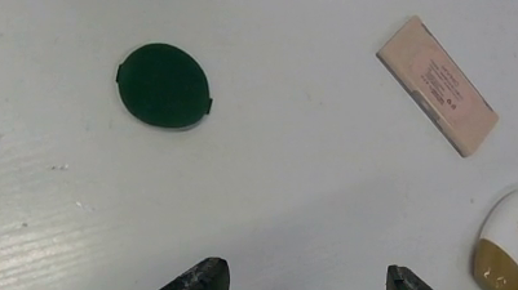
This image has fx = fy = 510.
**The dark green compact seen at (164, 87) is where the white-gold oval compact seen at (516, 245) has to end up. Which way does it move, left or right?
(A) right
(B) left**
B

**Taking the pink flat palette as the fixed target, in which direction, right or left, must the white-gold oval compact seen at (516, 245) travel within the frame?
(A) right
(B) left**
B

**If the pink flat palette is your reference, is the white-gold oval compact seen at (516, 245) up or down in this image?
(A) up
(B) down**
B

**Does the dark green compact seen at (164, 87) come in wider than 3cm?
(A) Yes
(B) No**
A

**To get the white-gold oval compact seen at (516, 245) to the dark green compact seen at (164, 87), which way does it have to go in the frame: down or up?
(A) down
(B) up**
B

